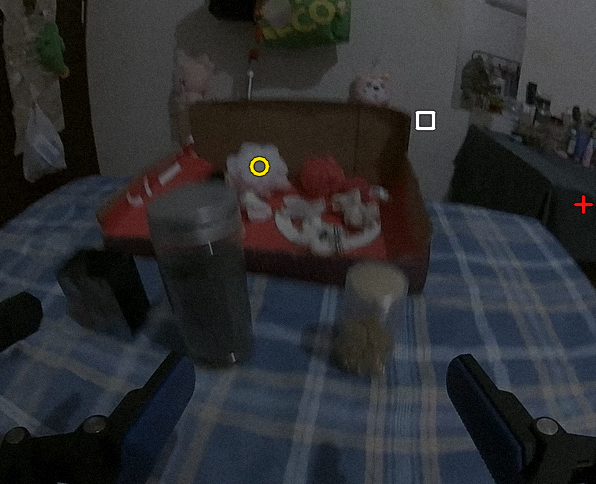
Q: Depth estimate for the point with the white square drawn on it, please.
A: 119.2 cm
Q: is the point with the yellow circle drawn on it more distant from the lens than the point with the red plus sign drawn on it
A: no
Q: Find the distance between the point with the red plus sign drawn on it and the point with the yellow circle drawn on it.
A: 78.3 cm
